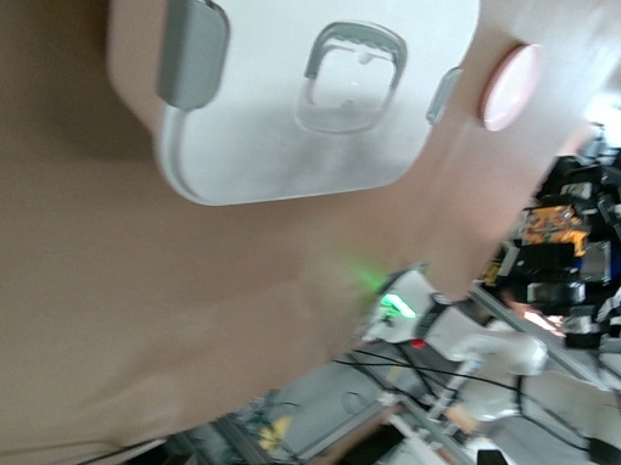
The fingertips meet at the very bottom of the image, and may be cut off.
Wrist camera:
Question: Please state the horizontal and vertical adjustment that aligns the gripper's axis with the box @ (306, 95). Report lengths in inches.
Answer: left by 1.6 inches and up by 7.5 inches

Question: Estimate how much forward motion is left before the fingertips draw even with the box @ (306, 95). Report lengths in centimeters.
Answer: approx. 22.2 centimeters

